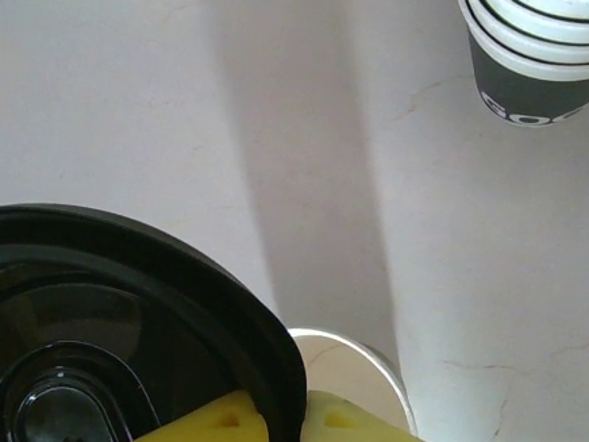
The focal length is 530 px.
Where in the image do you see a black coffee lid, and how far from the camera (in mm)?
(52, 314), 98 millimeters

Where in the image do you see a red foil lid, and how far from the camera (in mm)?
No red foil lid in view, so I can't say.

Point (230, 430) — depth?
About 76 millimeters

